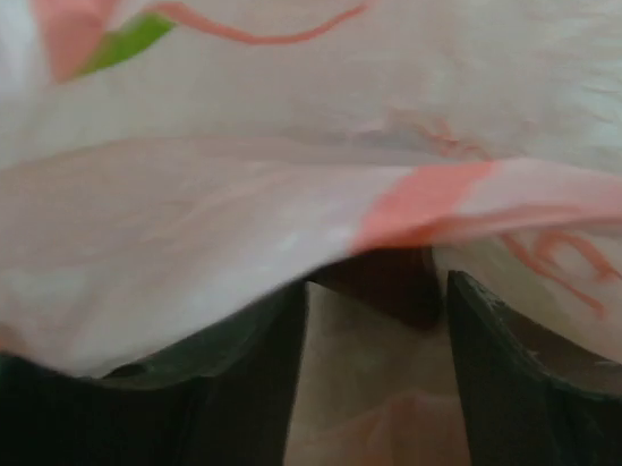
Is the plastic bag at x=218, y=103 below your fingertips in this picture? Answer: no
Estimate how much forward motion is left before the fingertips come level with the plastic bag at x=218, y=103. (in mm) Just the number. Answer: 76
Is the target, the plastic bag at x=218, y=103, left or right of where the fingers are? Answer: left
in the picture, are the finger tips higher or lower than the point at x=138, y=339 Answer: higher
